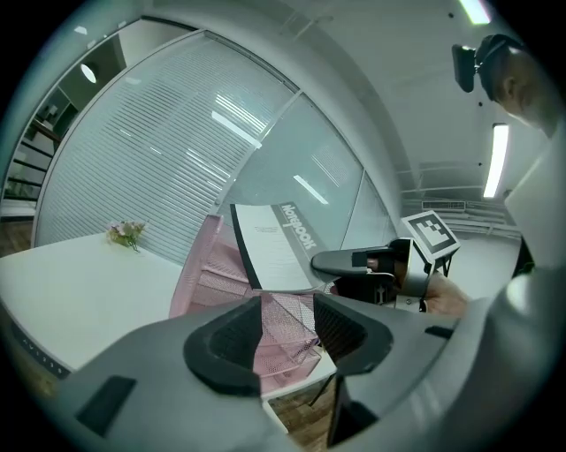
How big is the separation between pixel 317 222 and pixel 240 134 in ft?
2.633

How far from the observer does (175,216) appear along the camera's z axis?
0.538 m

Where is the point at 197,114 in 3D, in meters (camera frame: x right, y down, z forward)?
(-0.480, -0.623, 0.529)

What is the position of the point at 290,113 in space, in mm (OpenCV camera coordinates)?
(46, -860, 833)

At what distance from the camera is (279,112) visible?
2.582 feet

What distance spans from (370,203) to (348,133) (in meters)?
0.892

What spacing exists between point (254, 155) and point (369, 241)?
1.643 m

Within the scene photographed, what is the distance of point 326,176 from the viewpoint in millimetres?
1053

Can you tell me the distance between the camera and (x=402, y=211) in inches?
97.18

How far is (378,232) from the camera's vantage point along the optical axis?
171.0cm

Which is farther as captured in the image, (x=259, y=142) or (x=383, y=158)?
(x=383, y=158)

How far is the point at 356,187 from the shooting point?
51.93 inches

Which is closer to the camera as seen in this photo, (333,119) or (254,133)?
(254,133)

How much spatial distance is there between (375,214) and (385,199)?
16.74 inches

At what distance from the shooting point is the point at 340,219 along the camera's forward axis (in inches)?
46.41

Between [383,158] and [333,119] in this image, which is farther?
[383,158]

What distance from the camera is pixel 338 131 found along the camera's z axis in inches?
43.74
